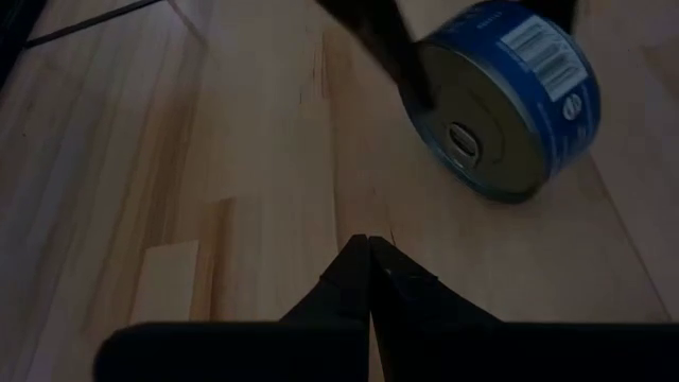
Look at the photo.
Question: Can the hand, opened 4 centimeters, get around the label at [538, 44]? (Y/N)
Answer: Y

Question: What is the Euclidean distance between the label at [538, 44] and the tin at [510, 126]?
Answer: 3.0 centimeters

Question: What's the biggest dimension of the label at [538, 44]?
Answer: 2.9 centimeters

